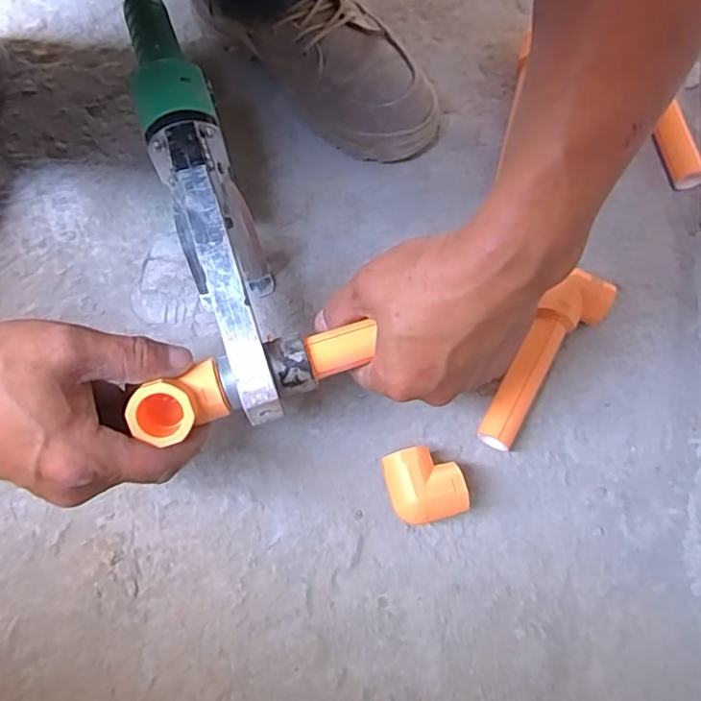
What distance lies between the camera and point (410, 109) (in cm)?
47.6

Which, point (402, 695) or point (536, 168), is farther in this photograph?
point (402, 695)

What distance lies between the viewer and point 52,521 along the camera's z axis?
40.5cm

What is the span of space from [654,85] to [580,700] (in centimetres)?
35.6

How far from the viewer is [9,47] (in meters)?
0.567

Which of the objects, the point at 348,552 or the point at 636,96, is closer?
the point at 636,96

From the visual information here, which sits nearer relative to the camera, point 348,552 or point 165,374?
point 165,374

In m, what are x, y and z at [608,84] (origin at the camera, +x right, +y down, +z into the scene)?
(0.113, -0.117, 0.253)

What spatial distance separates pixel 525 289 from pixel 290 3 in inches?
13.38

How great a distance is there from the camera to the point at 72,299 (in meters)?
0.466

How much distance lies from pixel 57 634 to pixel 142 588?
59mm

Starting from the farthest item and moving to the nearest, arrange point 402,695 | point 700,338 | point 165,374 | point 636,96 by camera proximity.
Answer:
point 700,338, point 402,695, point 165,374, point 636,96

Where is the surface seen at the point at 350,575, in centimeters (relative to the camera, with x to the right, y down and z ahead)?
(0.0, 15.3, 39.1)

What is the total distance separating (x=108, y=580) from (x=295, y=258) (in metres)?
0.276

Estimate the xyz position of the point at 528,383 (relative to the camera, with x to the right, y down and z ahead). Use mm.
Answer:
(129, 24, 416)

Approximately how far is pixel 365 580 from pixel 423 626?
0.048 meters

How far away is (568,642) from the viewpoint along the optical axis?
1.234ft

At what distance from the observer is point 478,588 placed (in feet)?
1.275

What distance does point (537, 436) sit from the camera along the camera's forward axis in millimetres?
426

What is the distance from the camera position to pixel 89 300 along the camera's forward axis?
46.6 centimetres

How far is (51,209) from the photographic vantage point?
0.499m

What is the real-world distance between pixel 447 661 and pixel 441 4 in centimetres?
59.7

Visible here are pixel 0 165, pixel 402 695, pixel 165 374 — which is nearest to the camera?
pixel 165 374
